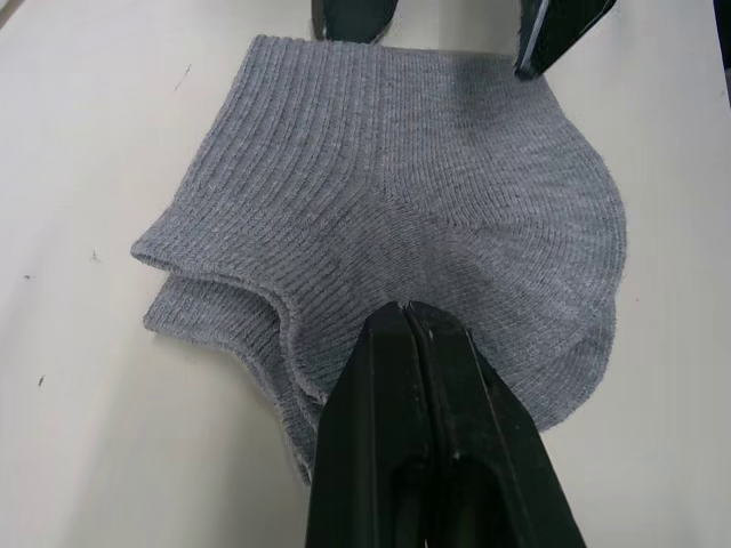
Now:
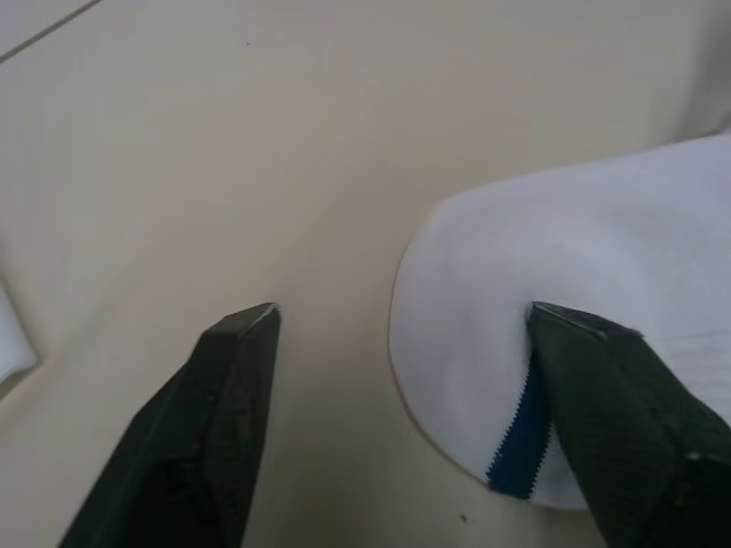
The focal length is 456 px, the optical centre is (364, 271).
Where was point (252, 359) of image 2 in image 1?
on the gripper
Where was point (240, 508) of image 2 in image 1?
on the gripper
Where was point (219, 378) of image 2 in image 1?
on the gripper
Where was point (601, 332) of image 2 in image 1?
on the gripper
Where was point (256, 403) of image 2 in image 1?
on the gripper
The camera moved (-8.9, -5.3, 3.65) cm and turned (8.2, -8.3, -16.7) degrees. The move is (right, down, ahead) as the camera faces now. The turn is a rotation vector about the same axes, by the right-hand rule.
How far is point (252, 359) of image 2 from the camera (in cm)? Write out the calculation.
In image 1: it moves with the camera, so can't triangulate
Estimated depth: about 7.6 cm
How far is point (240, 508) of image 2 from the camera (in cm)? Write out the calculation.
In image 1: it moves with the camera, so can't triangulate
Estimated depth: about 6.9 cm
